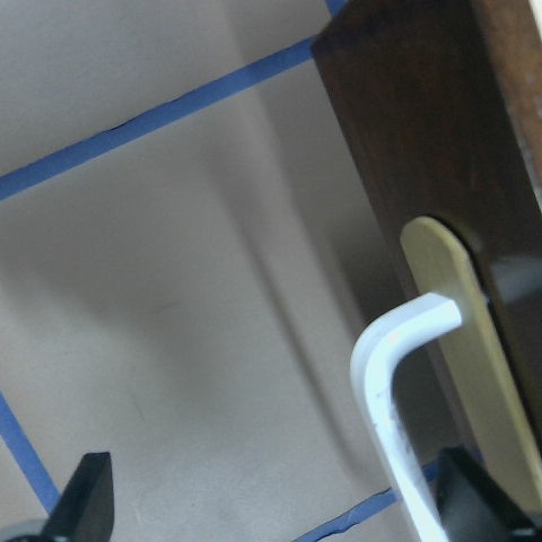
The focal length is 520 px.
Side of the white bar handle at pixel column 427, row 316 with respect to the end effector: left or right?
Right.
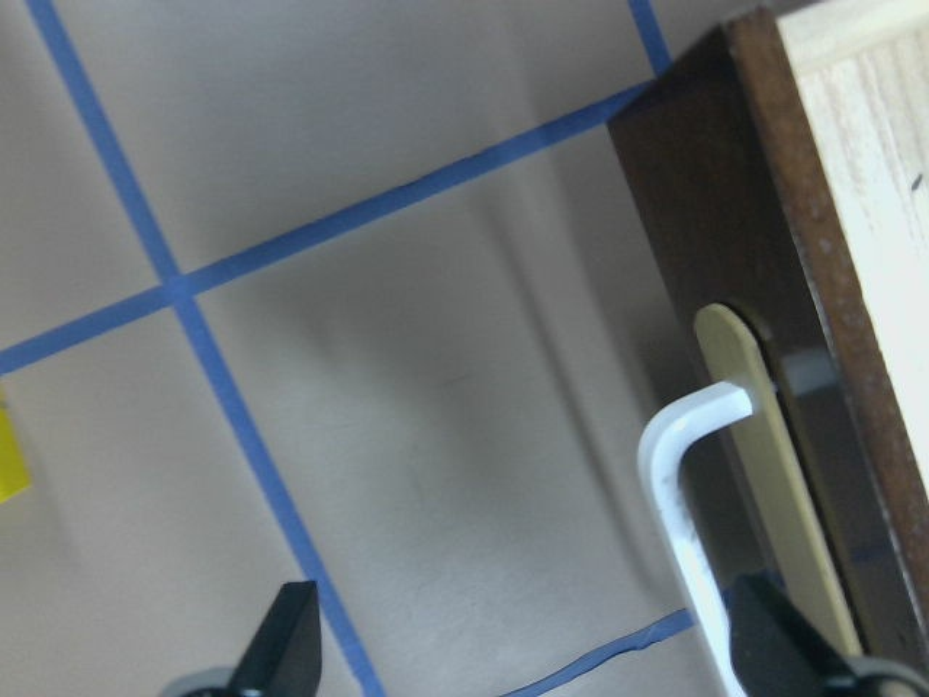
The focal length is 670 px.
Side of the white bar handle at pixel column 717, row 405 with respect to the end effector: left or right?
Right.
